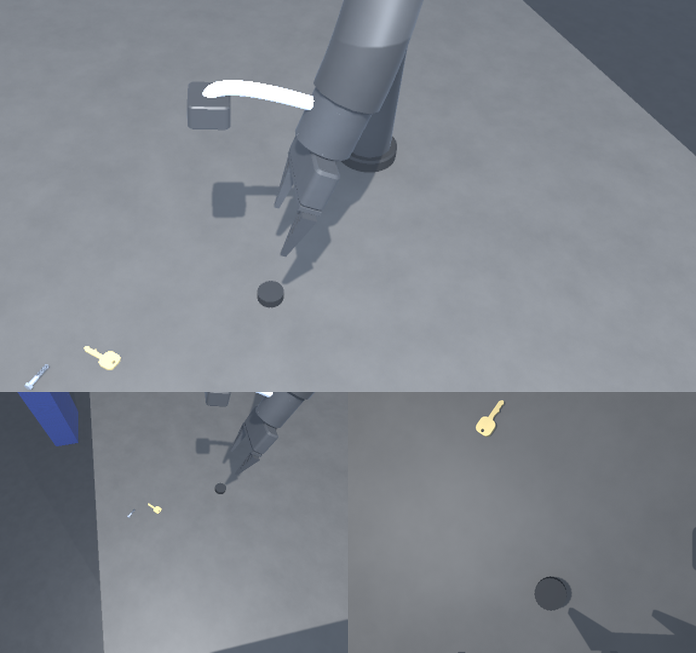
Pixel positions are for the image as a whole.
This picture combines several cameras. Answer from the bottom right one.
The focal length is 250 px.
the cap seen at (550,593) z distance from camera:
24.9 centimeters
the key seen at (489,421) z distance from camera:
27.8 centimeters
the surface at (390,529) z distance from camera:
29.2 centimeters
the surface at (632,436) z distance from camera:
25.7 centimeters
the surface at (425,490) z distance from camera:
28.8 centimeters
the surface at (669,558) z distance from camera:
24.5 centimeters
